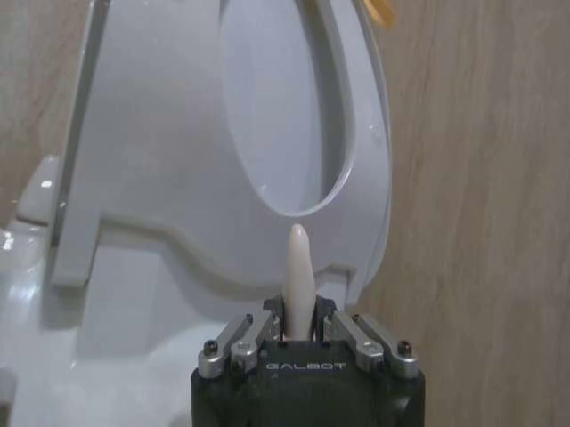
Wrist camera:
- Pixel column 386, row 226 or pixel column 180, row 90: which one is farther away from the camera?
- Pixel column 386, row 226
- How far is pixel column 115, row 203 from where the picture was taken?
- 8.7 inches
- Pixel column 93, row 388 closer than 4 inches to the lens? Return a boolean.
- False
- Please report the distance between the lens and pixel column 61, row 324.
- 8.0 inches
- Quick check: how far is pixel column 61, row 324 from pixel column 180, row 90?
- 6.2 inches
